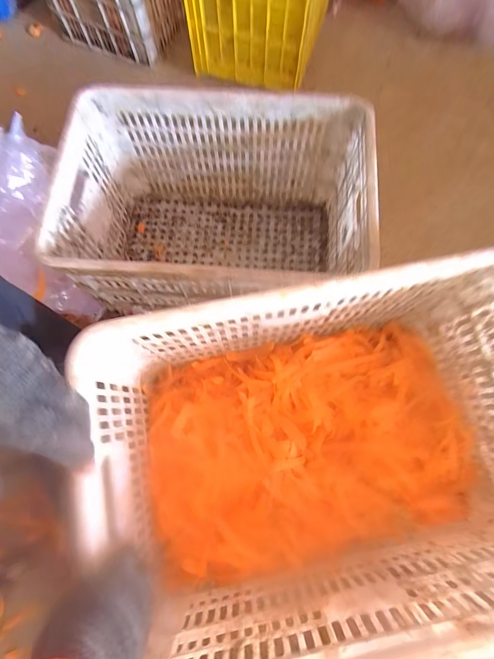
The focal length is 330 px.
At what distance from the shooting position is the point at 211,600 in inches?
19.72

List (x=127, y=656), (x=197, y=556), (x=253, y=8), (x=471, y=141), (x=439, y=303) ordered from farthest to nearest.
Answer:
(x=471, y=141), (x=253, y=8), (x=439, y=303), (x=197, y=556), (x=127, y=656)

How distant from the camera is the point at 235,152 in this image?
2.242 feet

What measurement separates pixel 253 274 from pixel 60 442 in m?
0.345

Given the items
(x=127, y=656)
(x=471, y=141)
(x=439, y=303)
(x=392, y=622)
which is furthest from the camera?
(x=471, y=141)

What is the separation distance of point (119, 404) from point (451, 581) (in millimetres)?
517

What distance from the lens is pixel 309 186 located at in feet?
2.569

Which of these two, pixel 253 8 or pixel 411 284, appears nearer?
pixel 411 284

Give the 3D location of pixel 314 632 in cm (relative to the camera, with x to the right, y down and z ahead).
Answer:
(8.1, 36.1, 39.2)

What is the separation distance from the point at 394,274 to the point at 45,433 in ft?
1.395

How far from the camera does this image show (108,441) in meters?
0.435

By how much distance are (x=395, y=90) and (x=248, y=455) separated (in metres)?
0.989

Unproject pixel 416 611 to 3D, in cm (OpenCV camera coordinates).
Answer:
(20.1, 33.3, 38.8)

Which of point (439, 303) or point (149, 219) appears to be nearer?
point (439, 303)

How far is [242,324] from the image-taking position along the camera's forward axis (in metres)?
0.492

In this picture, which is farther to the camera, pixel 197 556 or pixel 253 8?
pixel 253 8

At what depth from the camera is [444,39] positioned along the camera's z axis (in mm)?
914

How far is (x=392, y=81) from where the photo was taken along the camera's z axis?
870 mm

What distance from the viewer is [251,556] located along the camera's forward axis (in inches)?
20.20

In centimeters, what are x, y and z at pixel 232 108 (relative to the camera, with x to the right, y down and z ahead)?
(-2.7, -39.4, 58.5)

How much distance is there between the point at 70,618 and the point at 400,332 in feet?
2.253

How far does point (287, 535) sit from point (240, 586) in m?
0.113

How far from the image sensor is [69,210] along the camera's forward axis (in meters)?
0.576
